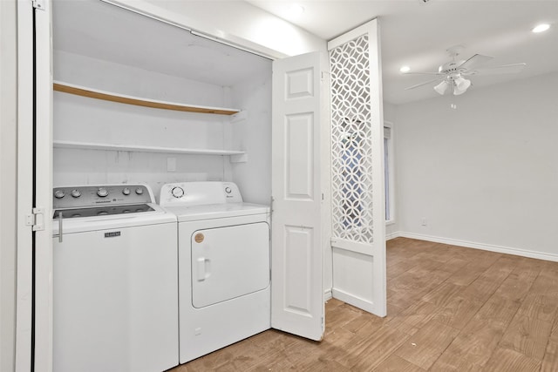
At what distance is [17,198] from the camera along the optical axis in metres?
1.09

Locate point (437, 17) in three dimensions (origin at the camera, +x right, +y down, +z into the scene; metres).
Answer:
(1.40, -1.49, 2.35)

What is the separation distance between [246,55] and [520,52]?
3.23 meters

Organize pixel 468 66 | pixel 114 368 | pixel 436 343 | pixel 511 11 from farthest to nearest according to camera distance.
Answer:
pixel 468 66
pixel 511 11
pixel 436 343
pixel 114 368

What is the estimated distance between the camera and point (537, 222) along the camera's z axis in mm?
3852

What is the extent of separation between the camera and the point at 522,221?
3973mm

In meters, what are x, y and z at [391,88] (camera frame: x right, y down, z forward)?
(1.82, -1.58, 4.29)

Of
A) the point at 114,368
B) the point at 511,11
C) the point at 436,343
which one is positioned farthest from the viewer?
the point at 511,11

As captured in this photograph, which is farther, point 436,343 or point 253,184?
point 253,184

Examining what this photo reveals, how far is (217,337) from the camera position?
6.03ft

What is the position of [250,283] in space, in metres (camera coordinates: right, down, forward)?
(-0.21, 0.74, 2.00)

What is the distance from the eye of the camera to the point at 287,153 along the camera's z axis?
6.71 feet

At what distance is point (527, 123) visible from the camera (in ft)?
12.8

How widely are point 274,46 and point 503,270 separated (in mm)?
3838

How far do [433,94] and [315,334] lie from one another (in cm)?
449

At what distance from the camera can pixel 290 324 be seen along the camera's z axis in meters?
2.01

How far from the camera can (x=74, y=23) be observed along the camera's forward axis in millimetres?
1687

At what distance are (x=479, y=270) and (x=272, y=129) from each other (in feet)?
10.8

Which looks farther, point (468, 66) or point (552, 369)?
point (468, 66)

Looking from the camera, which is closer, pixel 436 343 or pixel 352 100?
pixel 436 343

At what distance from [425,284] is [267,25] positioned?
3.08 metres

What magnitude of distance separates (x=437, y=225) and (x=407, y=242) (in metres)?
0.63

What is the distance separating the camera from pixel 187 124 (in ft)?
8.56
